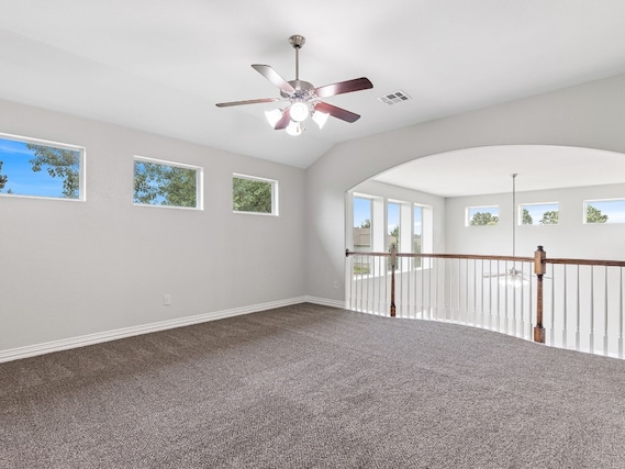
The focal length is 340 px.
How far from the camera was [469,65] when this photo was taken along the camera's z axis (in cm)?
338

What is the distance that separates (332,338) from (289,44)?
3202mm

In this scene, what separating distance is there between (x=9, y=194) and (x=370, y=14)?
12.7 feet

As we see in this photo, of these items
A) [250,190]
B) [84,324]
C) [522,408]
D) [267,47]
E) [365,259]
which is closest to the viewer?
[522,408]

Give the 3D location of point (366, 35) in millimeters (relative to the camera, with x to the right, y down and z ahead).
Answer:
(456, -1690, 2886)

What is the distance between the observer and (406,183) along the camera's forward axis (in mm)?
8183

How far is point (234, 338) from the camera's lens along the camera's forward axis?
4.16 m

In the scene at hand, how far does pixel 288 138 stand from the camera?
5518 millimetres

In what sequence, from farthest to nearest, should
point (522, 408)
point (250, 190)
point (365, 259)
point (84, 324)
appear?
1. point (365, 259)
2. point (250, 190)
3. point (84, 324)
4. point (522, 408)

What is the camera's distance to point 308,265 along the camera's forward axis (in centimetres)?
654

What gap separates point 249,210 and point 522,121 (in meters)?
4.07

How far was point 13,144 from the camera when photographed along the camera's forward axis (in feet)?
11.6

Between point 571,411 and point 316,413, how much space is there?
1.81 meters

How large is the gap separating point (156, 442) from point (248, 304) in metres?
3.59

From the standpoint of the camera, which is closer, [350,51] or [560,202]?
[350,51]

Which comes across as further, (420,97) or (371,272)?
(371,272)

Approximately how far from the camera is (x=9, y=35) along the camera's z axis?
278cm

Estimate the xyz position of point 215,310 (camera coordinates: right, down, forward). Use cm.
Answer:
(-149, 116, 518)

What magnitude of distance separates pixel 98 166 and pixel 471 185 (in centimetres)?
773

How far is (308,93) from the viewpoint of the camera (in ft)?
9.38

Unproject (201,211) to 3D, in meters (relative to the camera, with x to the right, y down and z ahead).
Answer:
(-1.66, -0.34, 5.03)

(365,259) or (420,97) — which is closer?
(420,97)

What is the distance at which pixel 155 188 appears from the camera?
4.61 m
